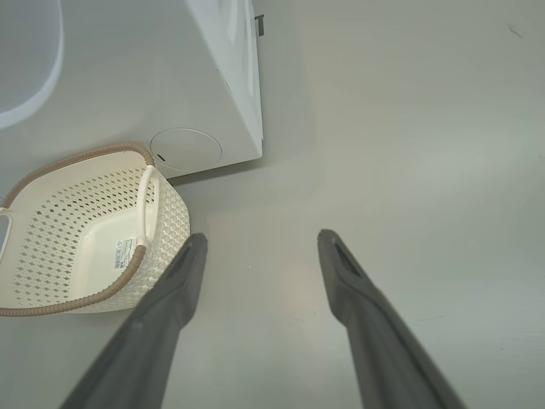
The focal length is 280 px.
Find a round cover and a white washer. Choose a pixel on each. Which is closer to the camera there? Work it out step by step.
Round cover: pixel (185, 149), depth ≈ 45.5 cm
White washer: pixel (128, 85), depth ≈ 34.0 cm
Comparison: 34.0 < 45.5
Closer: white washer
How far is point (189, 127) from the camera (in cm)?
41.2
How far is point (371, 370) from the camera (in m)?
0.066
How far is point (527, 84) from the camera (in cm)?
44.7
